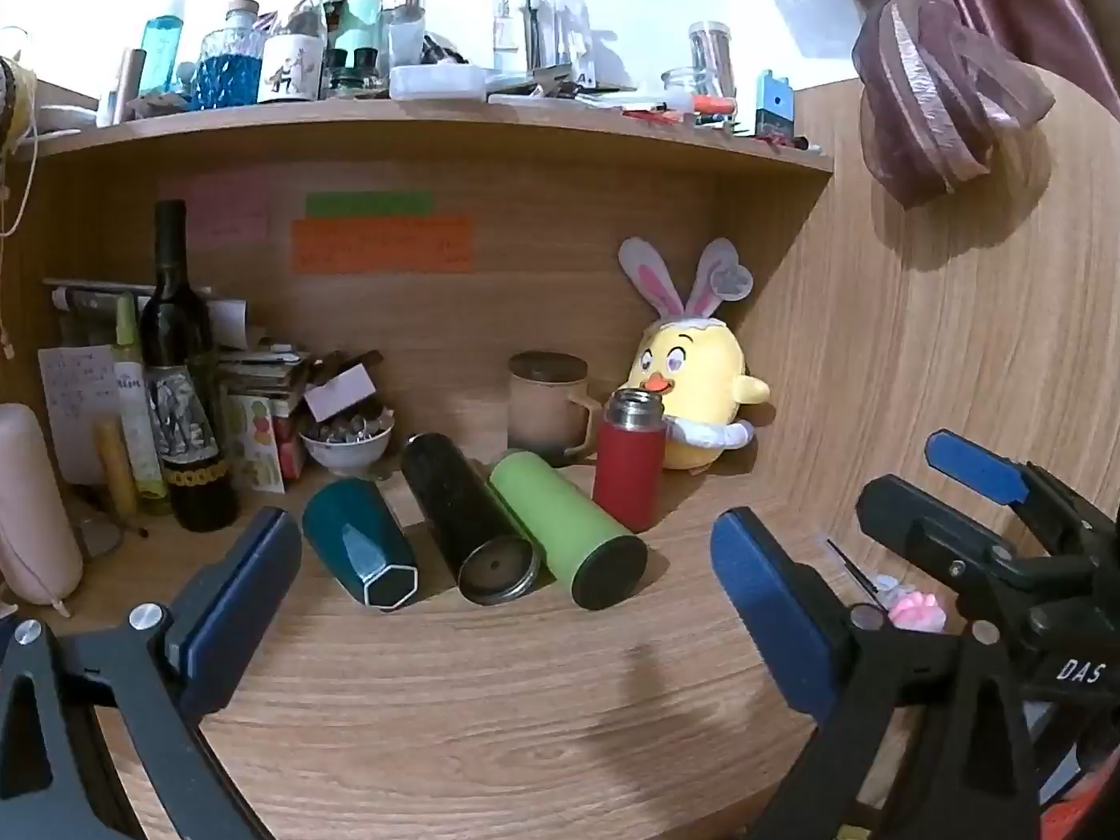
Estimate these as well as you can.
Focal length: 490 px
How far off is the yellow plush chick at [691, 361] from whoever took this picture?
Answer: about 50.6 centimeters
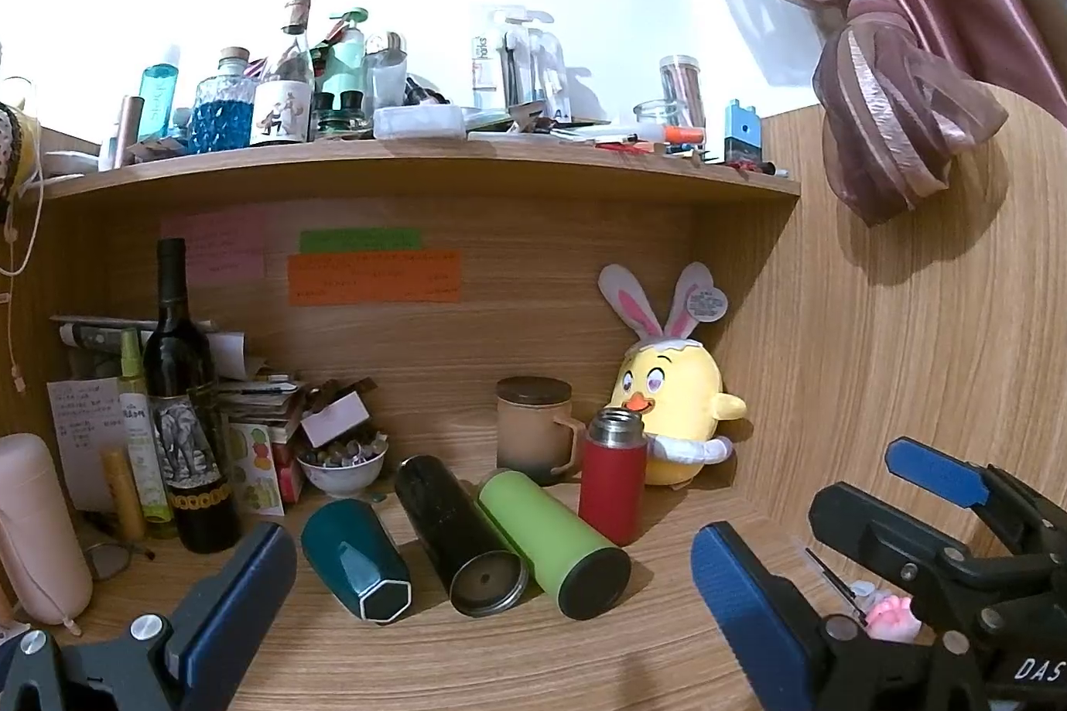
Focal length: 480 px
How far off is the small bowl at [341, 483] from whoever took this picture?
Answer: about 49.4 centimeters
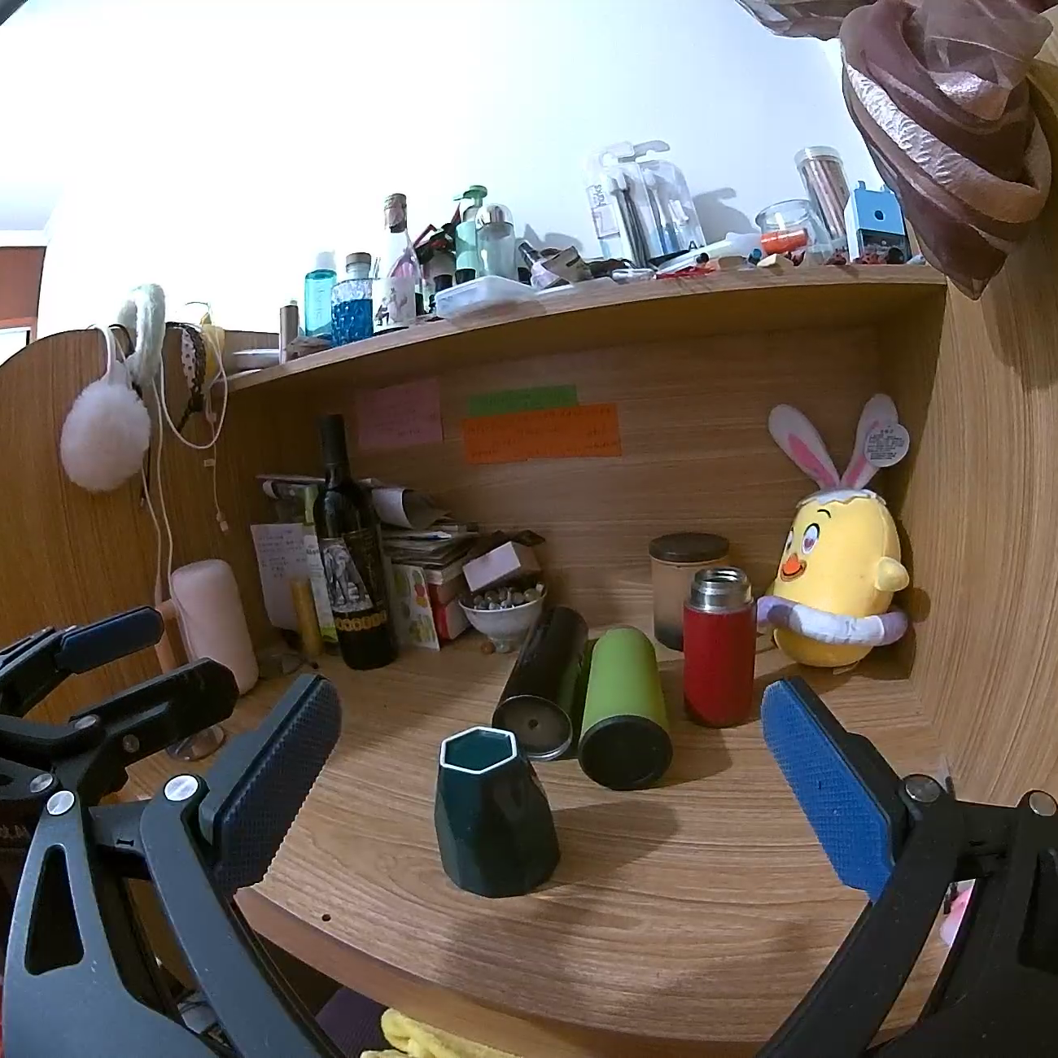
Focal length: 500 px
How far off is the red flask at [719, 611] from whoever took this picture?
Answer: about 36.5 centimeters
